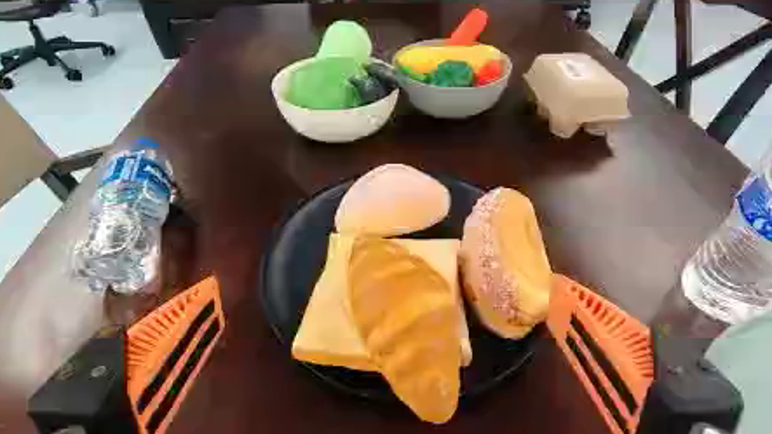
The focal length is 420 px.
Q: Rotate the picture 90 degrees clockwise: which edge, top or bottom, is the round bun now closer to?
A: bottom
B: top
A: A
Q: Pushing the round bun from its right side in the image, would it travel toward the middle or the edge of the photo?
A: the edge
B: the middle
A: B
